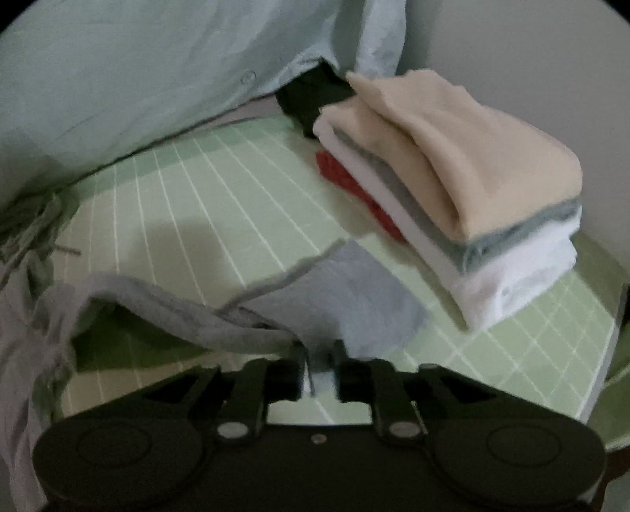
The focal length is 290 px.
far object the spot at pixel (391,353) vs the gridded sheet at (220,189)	the gridded sheet at (220,189)
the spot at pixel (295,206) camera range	0.31 m
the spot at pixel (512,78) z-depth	0.31 m
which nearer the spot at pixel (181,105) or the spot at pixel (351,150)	the spot at pixel (351,150)
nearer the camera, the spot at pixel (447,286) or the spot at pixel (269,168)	the spot at pixel (447,286)
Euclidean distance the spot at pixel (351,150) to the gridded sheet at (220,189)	0.16 m
